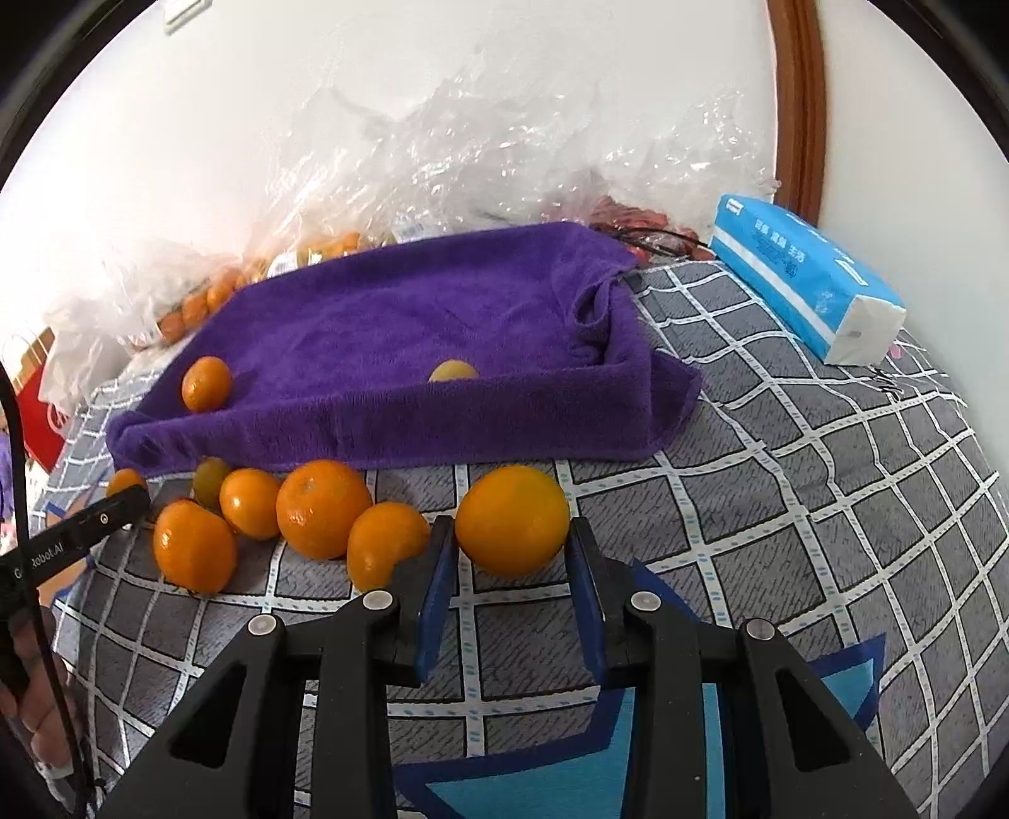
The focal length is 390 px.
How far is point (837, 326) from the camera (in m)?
0.16
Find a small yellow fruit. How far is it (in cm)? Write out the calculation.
Location: (449, 368)
Edges: (432, 372), (474, 367)
Apparent span = √((474 - 432)² + (372 - 367)²) = 42 px
Actual span ≈ 2.0 cm
Distance = focal length × actual span / apparent span = 390 × 2.0 / 42 = 18.6 cm
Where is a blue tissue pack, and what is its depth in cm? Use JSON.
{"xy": [825, 294], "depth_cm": 16.6}
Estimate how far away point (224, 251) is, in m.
0.40
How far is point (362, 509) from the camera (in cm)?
13.8
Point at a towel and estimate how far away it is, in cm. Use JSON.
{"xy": [331, 351], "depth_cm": 24.6}
